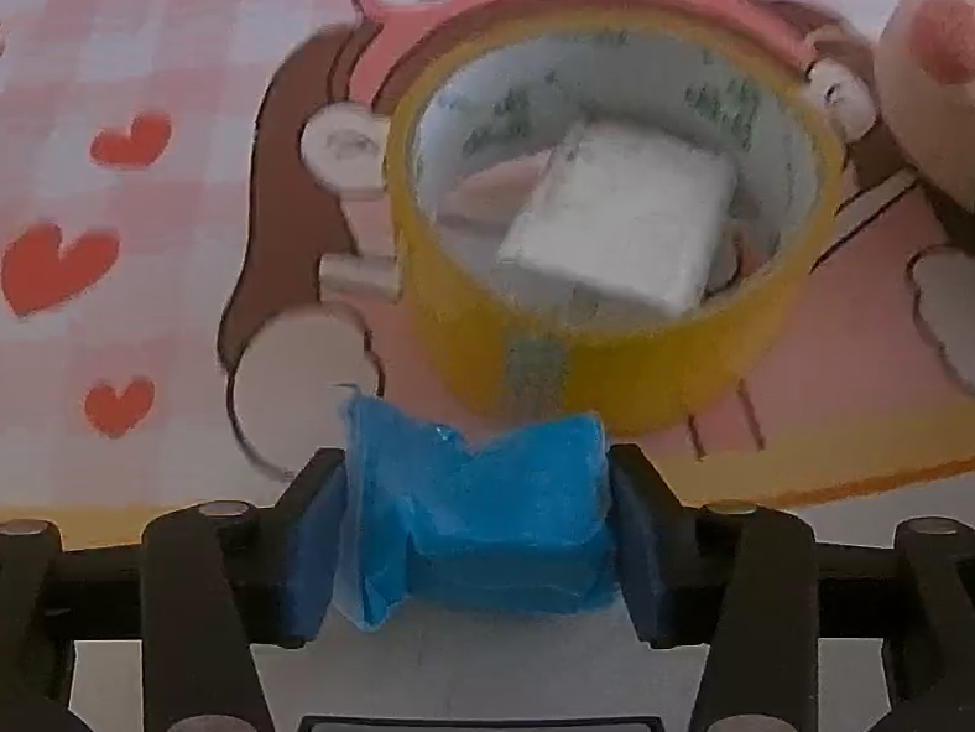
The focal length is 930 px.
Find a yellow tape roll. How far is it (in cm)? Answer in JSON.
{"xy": [499, 97], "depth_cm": 19.7}
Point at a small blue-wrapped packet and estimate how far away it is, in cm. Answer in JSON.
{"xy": [499, 527], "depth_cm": 12.7}
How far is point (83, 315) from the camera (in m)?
0.208
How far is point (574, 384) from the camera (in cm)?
16.6
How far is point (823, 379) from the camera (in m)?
0.195
